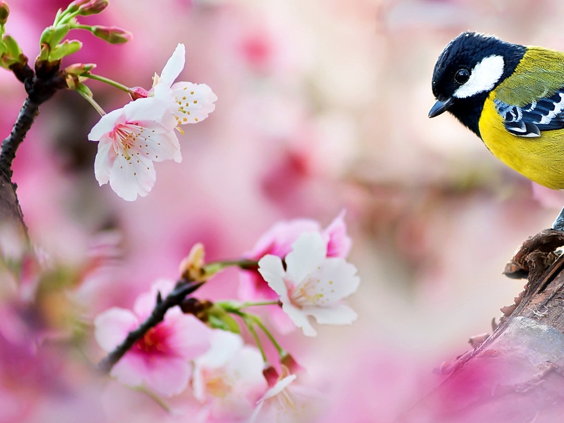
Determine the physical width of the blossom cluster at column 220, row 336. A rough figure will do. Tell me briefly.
8 centimeters or so.
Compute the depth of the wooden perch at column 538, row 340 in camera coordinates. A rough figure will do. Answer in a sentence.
The camera is 30 centimeters from the wooden perch at column 538, row 340.
